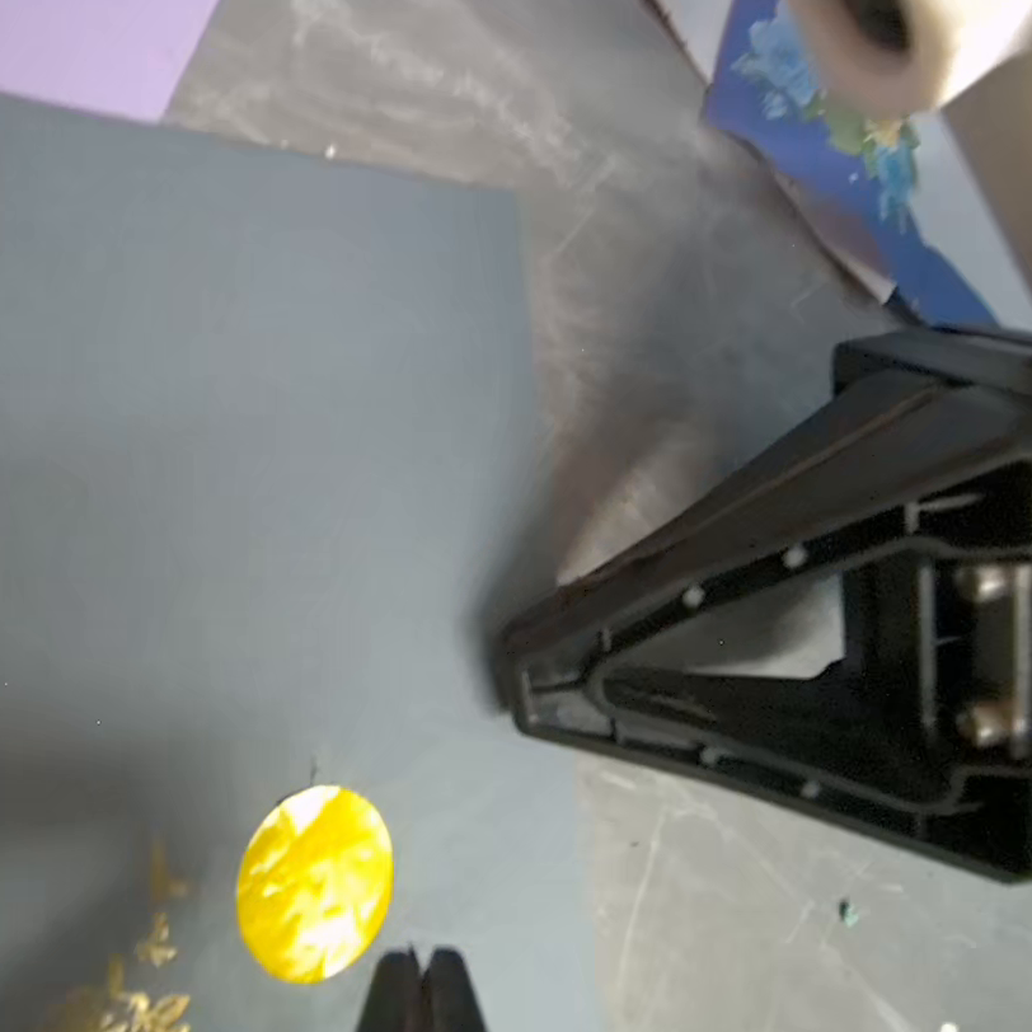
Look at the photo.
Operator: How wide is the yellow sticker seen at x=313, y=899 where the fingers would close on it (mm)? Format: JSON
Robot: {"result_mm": 24}
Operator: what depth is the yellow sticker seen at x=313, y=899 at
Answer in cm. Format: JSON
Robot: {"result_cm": 12.3}
